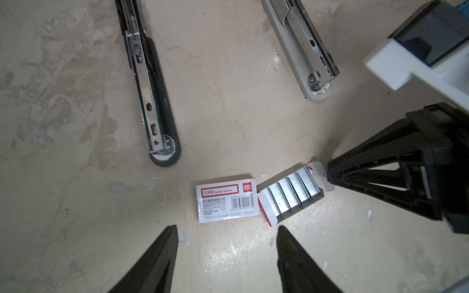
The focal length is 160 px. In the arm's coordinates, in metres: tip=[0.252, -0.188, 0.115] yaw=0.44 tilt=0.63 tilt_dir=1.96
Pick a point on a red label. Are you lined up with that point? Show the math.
Red label: pixel (227, 198)
Going straight down, the gripper lands at: (220, 204)
Error right in the picture ~ 0.008 m
Error up in the picture ~ 0.005 m
Picture right, in the arm's axes = (cos(yaw), sin(yaw)) = (cos(0.44), sin(0.44)) = (0.905, 0.426)
Picture up, in the arm's axes = (-sin(yaw), cos(yaw)) = (-0.426, 0.905)
Move = error right * picture right + error up * picture up = 0.008 * (0.905, 0.426) + 0.005 * (-0.426, 0.905) = (0.005, 0.008) m
New position = tip + move = (0.252, -0.188) + (0.005, 0.008) = (0.257, -0.180) m
Distance to move = sqrt(0.005**2 + 0.008**2) = 0.009 m
Lined up (within 0.02 m)? 0.009 < 0.02, so yes
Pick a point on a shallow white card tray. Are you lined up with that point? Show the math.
Shallow white card tray: pixel (265, 206)
Going straight down, the gripper lands at: (220, 204)
Error right in the picture ~ 0.054 m
Error up in the picture ~ -0.005 m
Picture right, in the arm's axes = (cos(yaw), sin(yaw)) = (cos(0.44), sin(0.44)) = (0.905, 0.426)
Picture up, in the arm's axes = (-sin(yaw), cos(yaw)) = (-0.426, 0.905)
Move = error right * picture right + error up * picture up = 0.054 * (0.905, 0.426) + (-0.005) * (-0.426, 0.905) = (0.051, 0.018) m
New position = tip + move = (0.252, -0.188) + (0.051, 0.018) = (0.303, -0.170) m
Distance to move = sqrt(0.051**2 + 0.018**2) = 0.054 m
Lined up (within 0.02 m)? 0.054 >= 0.02, so no
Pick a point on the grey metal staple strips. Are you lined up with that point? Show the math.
Grey metal staple strips: pixel (291, 194)
Going straight down, the gripper lands at: (220, 204)
Error right in the picture ~ 0.087 m
Error up in the picture ~ 0.008 m
Picture right, in the arm's axes = (cos(yaw), sin(yaw)) = (cos(0.44), sin(0.44)) = (0.905, 0.426)
Picture up, in the arm's axes = (-sin(yaw), cos(yaw)) = (-0.426, 0.905)
Move = error right * picture right + error up * picture up = 0.087 * (0.905, 0.426) + 0.008 * (-0.426, 0.905) = (0.075, 0.044) m
New position = tip + move = (0.252, -0.188) + (0.075, 0.044) = (0.327, -0.144) m
Distance to move = sqrt(0.075**2 + 0.044**2) = 0.087 m
Lined up (within 0.02 m)? 0.087 >= 0.02, so no
